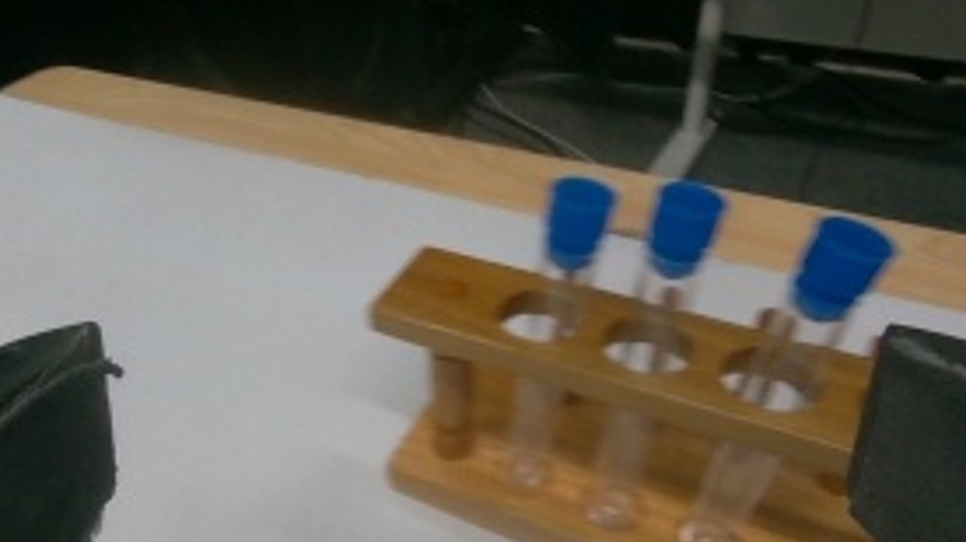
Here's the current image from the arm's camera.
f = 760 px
<question>Could you tell me whether the blue cap at [848, 253] would fit into a gap 3 cm wide?</question>
<answer>yes</answer>
<question>Where along the depth axis is the blue-capped test tube at [579, 208], counting from the camera? A rough figure will do. Tell me briefly.</question>
<answer>Estimated at 18 cm.</answer>
<question>How long is the blue cap at [848, 253] in actual size? A rough figure will do. Answer in a sentence.</question>
<answer>I'd guess 2 cm.</answer>
